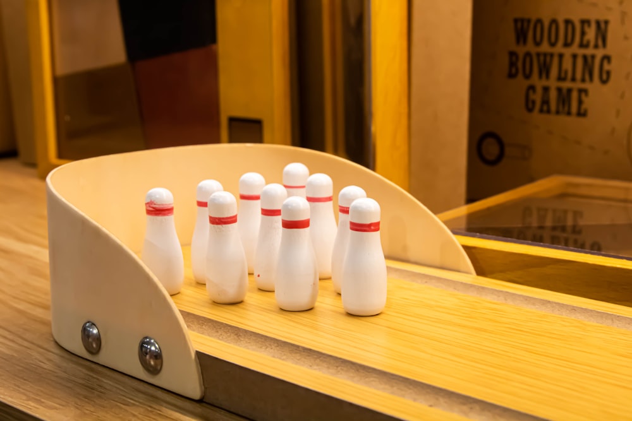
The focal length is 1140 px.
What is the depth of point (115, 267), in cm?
32.7
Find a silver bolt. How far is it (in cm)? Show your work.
Pixel: (150, 355)
Edge pixels: (145, 336), (155, 373)
Size in the image = √((155 - 145)² + (373 - 336)²) = 38 px
True size ≈ 1.1 cm
Depth = focal length × true size / size in the image = 1140 × 1.1 / 38 = 33.0 cm
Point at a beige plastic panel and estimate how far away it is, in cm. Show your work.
Pixel: (119, 235)
Edge pixels: (53, 267), (416, 201)
Size in the image = √((416 - 53)² + (267 - 201)²) = 369 px
True size ≈ 12.6 cm
Depth = focal length × true size / size in the image = 1140 × 12.6 / 369 = 38.9 cm
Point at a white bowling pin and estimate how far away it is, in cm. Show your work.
Pixel: (364, 261)
Edge pixels: (364, 198), (364, 314)
Size in the image = 314 - 198 = 116 px
True size ≈ 3.5 cm
Depth = focal length × true size / size in the image = 1140 × 3.5 / 116 = 34.4 cm
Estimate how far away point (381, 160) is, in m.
0.51
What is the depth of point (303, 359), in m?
0.32
